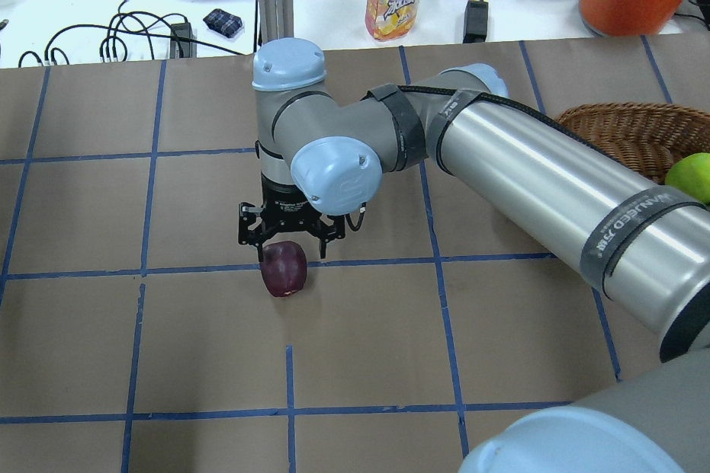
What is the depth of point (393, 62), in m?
1.049
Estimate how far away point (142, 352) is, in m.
0.836
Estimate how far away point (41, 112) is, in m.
1.048
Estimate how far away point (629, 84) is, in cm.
99.5
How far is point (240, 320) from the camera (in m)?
0.848
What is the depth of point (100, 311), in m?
0.870
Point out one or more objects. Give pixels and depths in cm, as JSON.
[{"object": "green apple", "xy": [709, 173], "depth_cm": 82.0}, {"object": "black cable bundle", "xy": [123, 20], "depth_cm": 120.2}, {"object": "orange bucket with lid", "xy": [618, 18], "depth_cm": 110.1}, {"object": "wicker basket", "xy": [652, 135], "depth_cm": 91.7}, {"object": "black power adapter", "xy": [476, 12], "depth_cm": 117.3}, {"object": "dark blue checkered pouch", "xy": [219, 21], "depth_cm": 121.8}]
